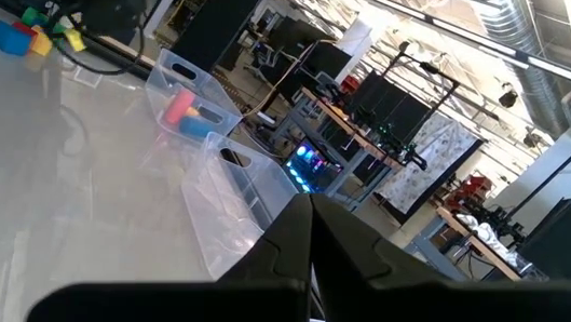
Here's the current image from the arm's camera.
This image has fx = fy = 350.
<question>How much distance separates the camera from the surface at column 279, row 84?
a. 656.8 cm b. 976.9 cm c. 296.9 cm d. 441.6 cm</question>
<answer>d.</answer>
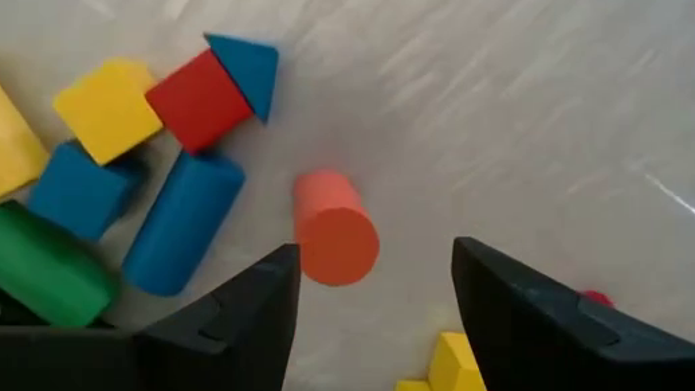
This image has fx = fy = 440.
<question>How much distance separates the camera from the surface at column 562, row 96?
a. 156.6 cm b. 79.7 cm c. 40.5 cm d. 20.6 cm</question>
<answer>d.</answer>
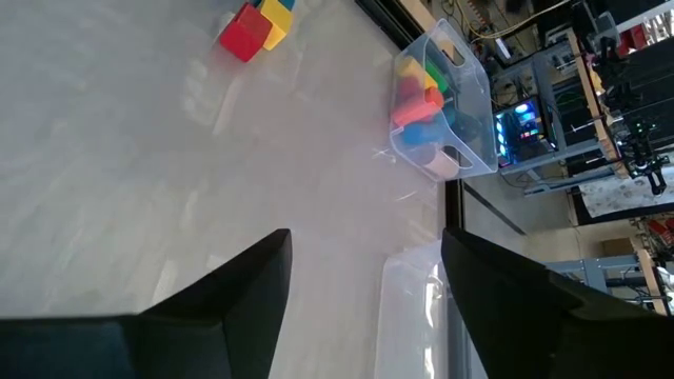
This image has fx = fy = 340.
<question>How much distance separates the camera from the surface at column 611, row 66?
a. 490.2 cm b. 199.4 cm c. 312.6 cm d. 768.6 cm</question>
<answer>c.</answer>
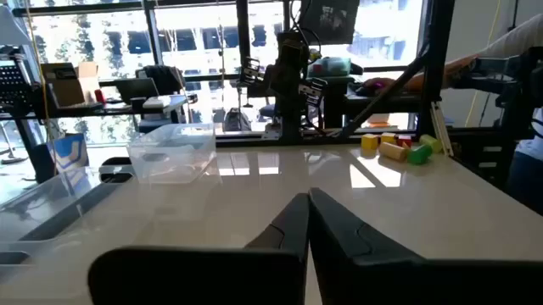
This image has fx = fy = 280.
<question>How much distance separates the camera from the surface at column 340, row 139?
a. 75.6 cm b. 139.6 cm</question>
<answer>a.</answer>
